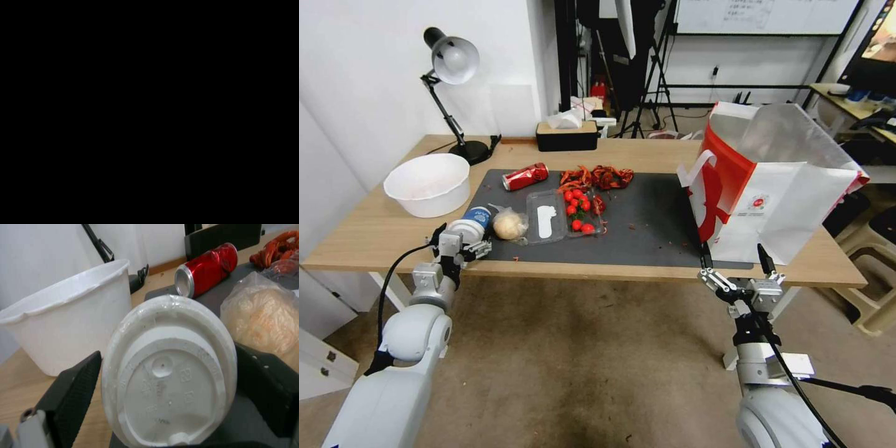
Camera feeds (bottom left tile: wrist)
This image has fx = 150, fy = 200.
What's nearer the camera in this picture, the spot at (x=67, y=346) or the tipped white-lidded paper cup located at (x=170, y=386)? The tipped white-lidded paper cup located at (x=170, y=386).
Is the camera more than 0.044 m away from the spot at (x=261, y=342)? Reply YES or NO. YES.
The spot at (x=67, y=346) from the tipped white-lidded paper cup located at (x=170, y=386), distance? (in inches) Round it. 7 in.
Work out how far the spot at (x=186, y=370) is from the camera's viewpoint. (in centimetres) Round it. 9 cm.
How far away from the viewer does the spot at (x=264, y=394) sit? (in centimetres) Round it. 8 cm.
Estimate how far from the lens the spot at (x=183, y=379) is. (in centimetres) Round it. 9 cm.
